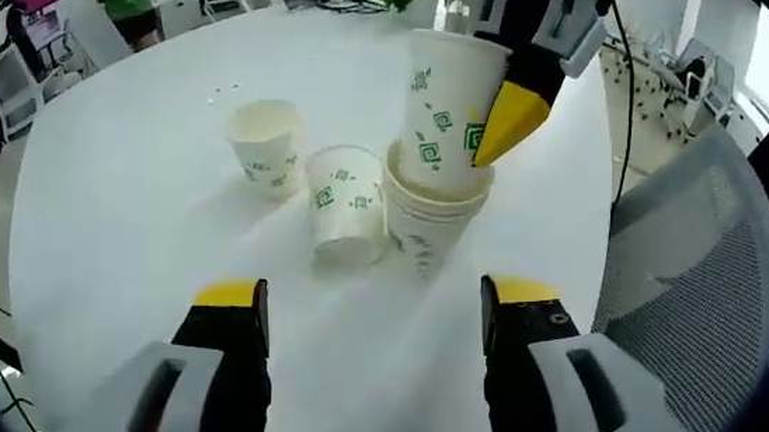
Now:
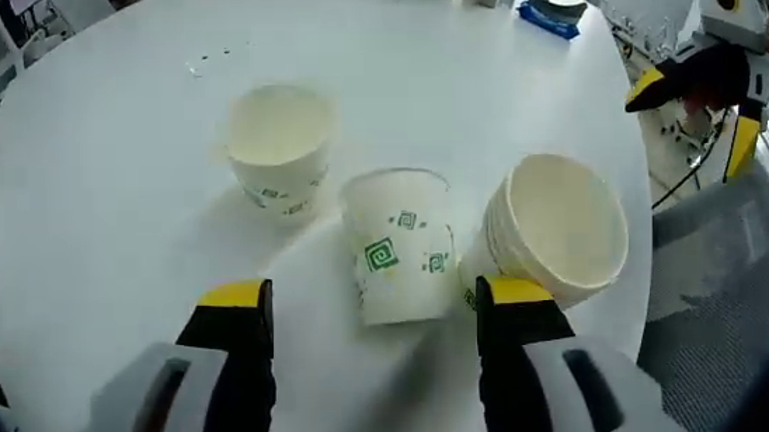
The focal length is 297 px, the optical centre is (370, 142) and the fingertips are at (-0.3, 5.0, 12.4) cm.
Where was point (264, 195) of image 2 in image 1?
[254, 169]
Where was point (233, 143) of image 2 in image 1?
[233, 132]
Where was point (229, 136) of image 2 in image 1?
[230, 128]
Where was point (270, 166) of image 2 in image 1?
[256, 142]
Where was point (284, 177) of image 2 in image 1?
[266, 153]
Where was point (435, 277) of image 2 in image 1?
[360, 213]
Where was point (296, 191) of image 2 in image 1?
[276, 165]
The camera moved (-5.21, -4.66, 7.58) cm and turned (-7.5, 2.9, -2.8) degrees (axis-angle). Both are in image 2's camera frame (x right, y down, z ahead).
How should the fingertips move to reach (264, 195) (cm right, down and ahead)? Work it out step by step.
Match in image 1: (254, 169)
Lens distortion: small
Corrected for the turn = (254, 169) rotated by (7.5, -2.9, 2.8) degrees = (236, 124)
Shift in y = 124 - 195 = -71 px
Pixels from centre = 124 - 142 = -18 px
Depth = (focal length * move down - pixels from centre * move ahead) / shift = (297 * (-4.66) - (-18) * 7.58) / (-71) = (-1384.02 - (-136.44)) / (-71) = -1247.58 / (-71) = 17.6 cm
Right of the camera ≈ -6.6 cm
Down from the camera ≈ 3.3 cm
Offset = (right, down, depth) - fingertips = (-6.6, 3.3, 17.6) - (-0.3, 5.0, 12.4) = (-6.3, -1.7, 5.2) cm
Is that point where the fingertips would close? no
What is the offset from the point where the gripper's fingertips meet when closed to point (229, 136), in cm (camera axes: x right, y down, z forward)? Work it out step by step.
Match in image 1: (230, 128)
Lens distortion: small
Corrected for the turn = (230, 128) rotated by (7.5, -2.9, 2.8) degrees = (210, 80)
Shift in y = 80 - 136 = -56 px
Pixels from centre = 80 - 142 = -62 px
Depth = (focal length * move down - pixels from centre * move ahead) / shift = (297 * (-4.66) - (-62) * 7.58) / (-56) = (-1384.02 - (-469.96)) / (-56) = -914.06 / (-56) = 16.3 cm
Right of the camera ≈ -8.5 cm
Down from the camera ≈ -0.4 cm
Offset = (right, down, depth) - fingertips = (-8.5, -0.4, 16.3) - (-0.3, 5.0, 12.4) = (-8.2, -5.4, 3.9) cm
Is that point where the fingertips would close? no
